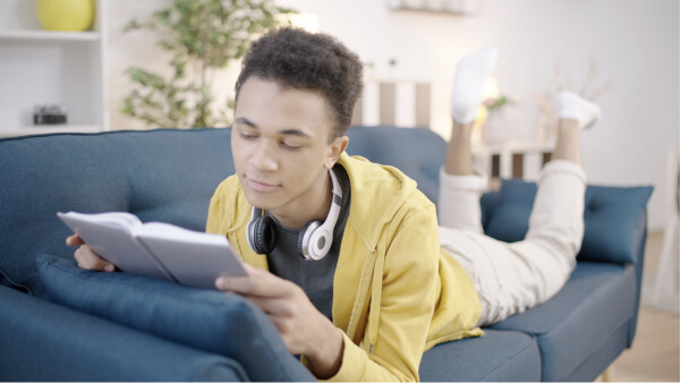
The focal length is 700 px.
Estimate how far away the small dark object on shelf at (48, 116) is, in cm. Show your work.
Edge pixels: (33, 115), (67, 114)
Real size ≈ 14.3 cm
Size in pixels = √((67 - 33)² + (115 - 114)²) = 34 px
Depth = focal length × real size / size in pixels = 700 × 14.3 / 34 = 294.4 cm
